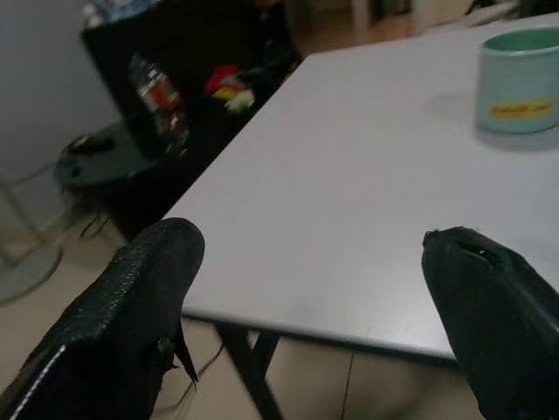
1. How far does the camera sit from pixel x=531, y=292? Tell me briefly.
Depth: 0.065 meters.
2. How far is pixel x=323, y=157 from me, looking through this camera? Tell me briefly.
Roughly 0.417 meters from the viewpoint.
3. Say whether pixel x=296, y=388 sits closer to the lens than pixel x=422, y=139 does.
No.
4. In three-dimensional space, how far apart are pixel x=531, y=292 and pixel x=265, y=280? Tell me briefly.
Best guess: 0.242 meters.
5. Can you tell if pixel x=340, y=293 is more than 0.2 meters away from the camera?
Yes.
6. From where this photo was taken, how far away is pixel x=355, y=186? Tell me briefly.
0.358 meters from the camera.
